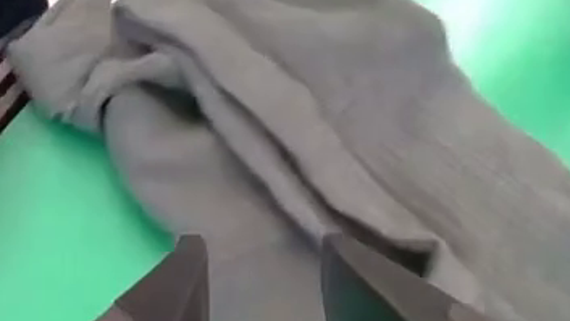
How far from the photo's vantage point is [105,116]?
0.24m

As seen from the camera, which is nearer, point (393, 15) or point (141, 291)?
point (141, 291)

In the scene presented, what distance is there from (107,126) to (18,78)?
59 millimetres

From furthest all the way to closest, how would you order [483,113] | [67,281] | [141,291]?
[483,113], [67,281], [141,291]

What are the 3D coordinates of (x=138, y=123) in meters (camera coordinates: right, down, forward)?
(-0.068, -0.017, 0.238)

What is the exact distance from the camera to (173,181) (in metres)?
0.24

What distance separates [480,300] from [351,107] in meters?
0.12

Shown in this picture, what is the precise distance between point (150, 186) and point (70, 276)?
0.06m

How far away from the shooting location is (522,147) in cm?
31.9

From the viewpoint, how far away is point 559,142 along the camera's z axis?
1.178ft

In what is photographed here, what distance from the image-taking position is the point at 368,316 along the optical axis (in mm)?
82

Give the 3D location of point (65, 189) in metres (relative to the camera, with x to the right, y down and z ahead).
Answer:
(-0.107, 0.014, 0.244)

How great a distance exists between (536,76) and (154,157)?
27.4cm

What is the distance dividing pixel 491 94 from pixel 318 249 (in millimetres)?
180

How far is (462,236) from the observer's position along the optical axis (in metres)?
0.29

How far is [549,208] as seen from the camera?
1.019 ft

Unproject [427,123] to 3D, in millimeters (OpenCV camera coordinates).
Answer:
(80, -21, 314)

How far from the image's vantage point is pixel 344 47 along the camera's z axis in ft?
0.95

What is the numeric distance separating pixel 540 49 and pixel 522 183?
0.415 feet

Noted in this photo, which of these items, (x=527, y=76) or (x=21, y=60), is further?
(x=527, y=76)

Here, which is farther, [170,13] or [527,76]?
[527,76]

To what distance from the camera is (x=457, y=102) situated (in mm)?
322

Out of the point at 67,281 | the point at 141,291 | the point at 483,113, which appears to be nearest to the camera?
the point at 141,291
